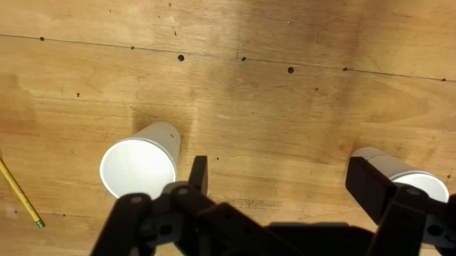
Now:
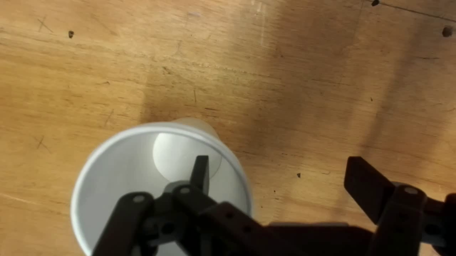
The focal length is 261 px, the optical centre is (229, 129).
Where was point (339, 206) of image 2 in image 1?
[246, 174]
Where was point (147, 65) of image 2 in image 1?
[121, 106]
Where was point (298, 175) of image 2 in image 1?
[217, 158]
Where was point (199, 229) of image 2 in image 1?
on the gripper
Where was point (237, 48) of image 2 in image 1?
[169, 92]
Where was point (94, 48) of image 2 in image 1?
[91, 100]
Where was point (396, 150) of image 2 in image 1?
[273, 140]
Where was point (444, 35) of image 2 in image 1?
[289, 72]
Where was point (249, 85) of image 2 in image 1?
[179, 112]
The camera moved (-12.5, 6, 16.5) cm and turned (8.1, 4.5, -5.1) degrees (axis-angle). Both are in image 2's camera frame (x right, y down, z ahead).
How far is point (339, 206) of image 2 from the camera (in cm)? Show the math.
Same point in image 1: (246, 174)
Lens distortion: small
Corrected for the turn = (246, 174) rotated by (-8.1, -4.5, 5.1) degrees = (220, 214)
Disparity in x = 220 − 339 = -119 px
Pixels from centre = 220 − 229 = -9 px
Depth = (focal length × move right − pixels from centre × move ahead) / disparity = (261 × (-12.5) − (-9) × 16.5) / (-119) = (-3262.5 − (-148.5)) / (-119) = -3114 / (-119) = 26.2 cm
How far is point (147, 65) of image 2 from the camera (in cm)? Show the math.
Same point in image 1: (121, 106)
Lens distortion: small
Corrected for the turn = (121, 106) rotated by (-8.1, -4.5, 5.1) degrees = (98, 132)
Disparity in y = 132 − 65 = 67 px
Pixels from centre = 132 − 129 = 3 px
Depth = (focal length × move down − pixels from centre × move ahead) / disparity = (261 × 6 − 3 × 16.5) / 67 = (1566 − 49.5) / 67 = 1516.5 / 67 = 22.6 cm
